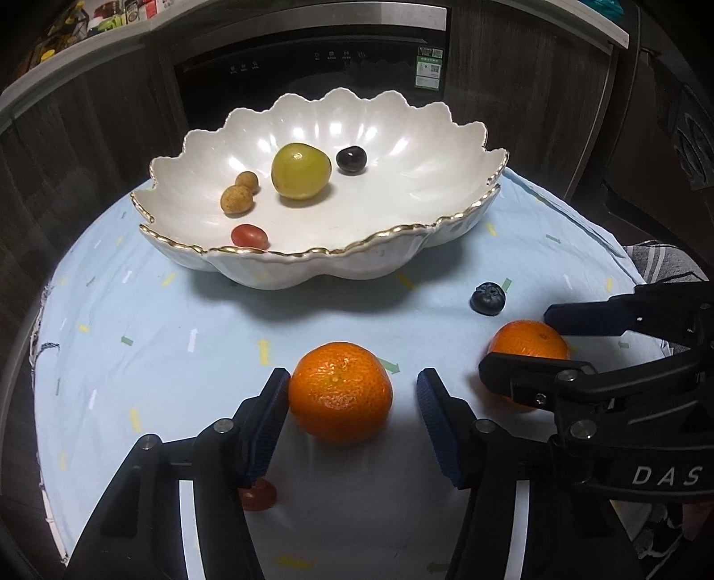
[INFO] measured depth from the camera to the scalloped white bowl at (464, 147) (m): 0.194
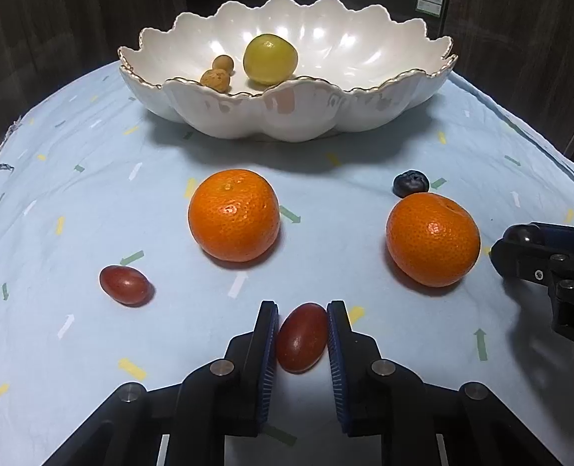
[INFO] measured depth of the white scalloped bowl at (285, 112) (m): 0.147
